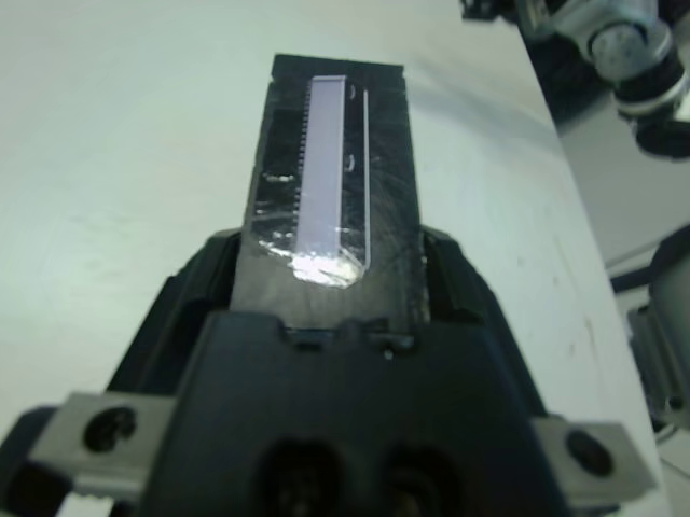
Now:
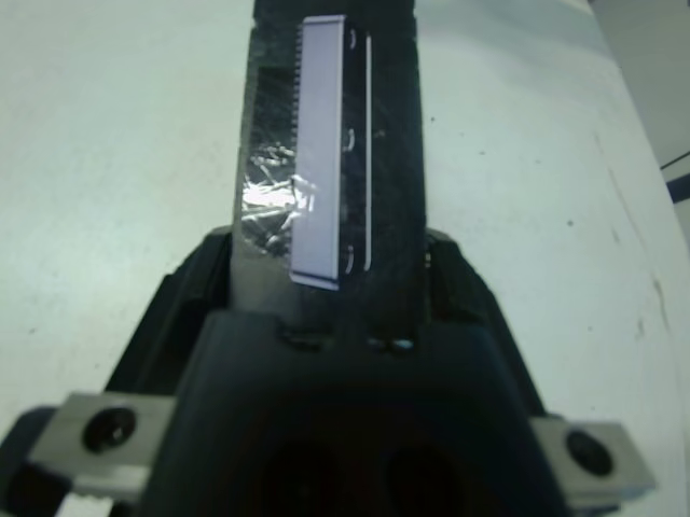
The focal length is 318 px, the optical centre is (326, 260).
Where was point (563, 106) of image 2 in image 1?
[524, 188]
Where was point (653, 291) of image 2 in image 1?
[585, 327]
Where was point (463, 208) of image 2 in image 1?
[442, 230]
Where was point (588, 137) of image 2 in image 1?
[541, 212]
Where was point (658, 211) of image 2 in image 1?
[593, 276]
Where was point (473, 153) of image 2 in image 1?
[454, 199]
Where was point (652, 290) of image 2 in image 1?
[584, 326]
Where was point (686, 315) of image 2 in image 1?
[613, 353]
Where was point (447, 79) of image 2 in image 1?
[442, 151]
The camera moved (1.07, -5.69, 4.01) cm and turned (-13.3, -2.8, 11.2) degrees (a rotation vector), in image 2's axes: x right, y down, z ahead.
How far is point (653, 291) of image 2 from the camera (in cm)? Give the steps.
In image 1: (585, 327)
Lens distortion: too large to triangulate
Depth ≈ 17.1 cm
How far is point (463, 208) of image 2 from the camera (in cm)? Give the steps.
In image 1: (442, 230)
Lens distortion: small
Without the rotation = (442, 230) rotated by (13.3, 2.8, -11.2) degrees = (451, 125)
Shift in y = 125 − 208 = -83 px
Pixels from centre = 125 − 260 = -135 px
Depth = (focal length × move down − pixels from centre × move ahead) / shift = (318 × (-5.69) − (-135) × 4.01) / (-83) = (-1809.42 − (-541.35)) / (-83) = -1268.07 / (-83) = 15.3 cm
